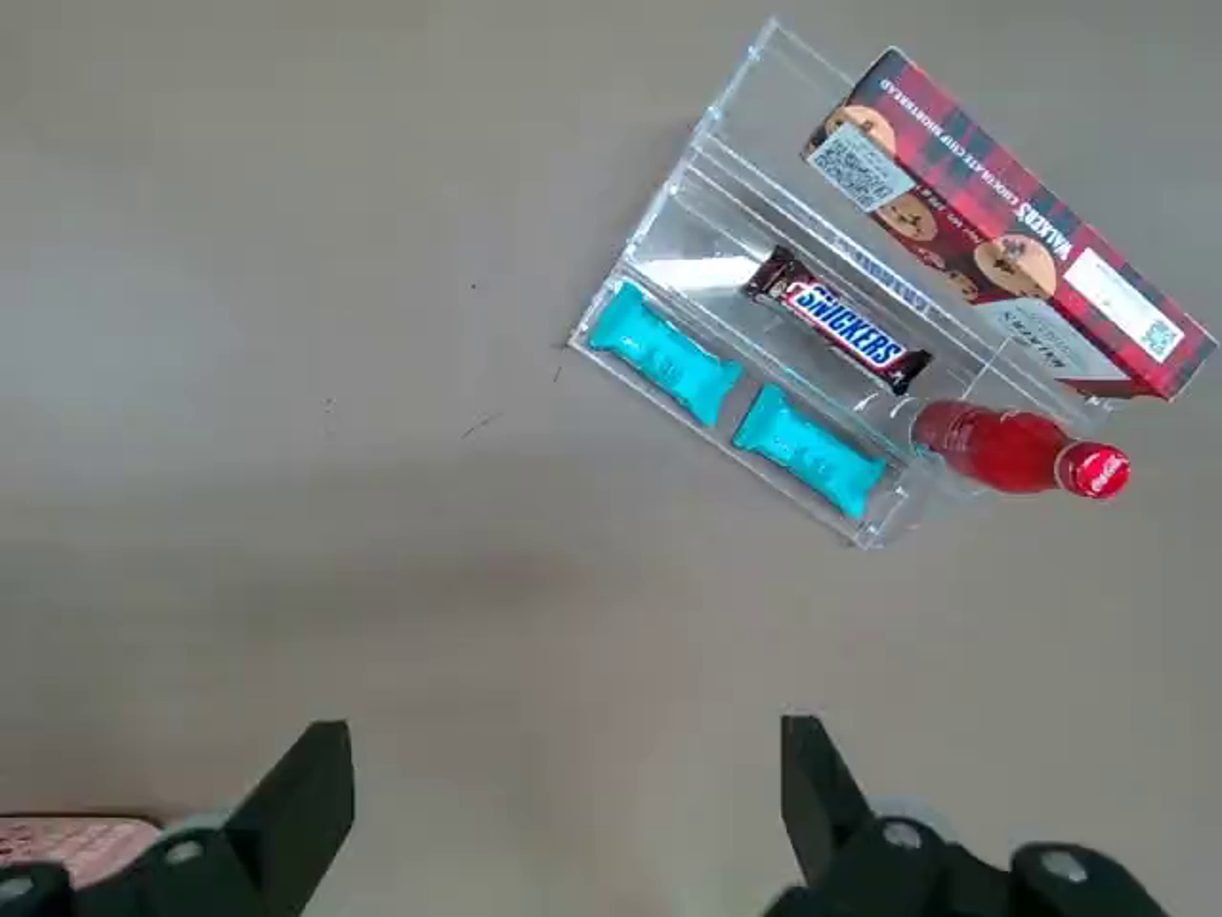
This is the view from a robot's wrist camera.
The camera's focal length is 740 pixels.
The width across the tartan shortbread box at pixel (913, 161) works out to 7.7 cm.
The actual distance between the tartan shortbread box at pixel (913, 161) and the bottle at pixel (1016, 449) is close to 17.4 cm.
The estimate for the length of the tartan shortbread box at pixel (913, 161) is 23.4 cm.
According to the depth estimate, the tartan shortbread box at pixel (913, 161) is 37.1 cm from the camera.
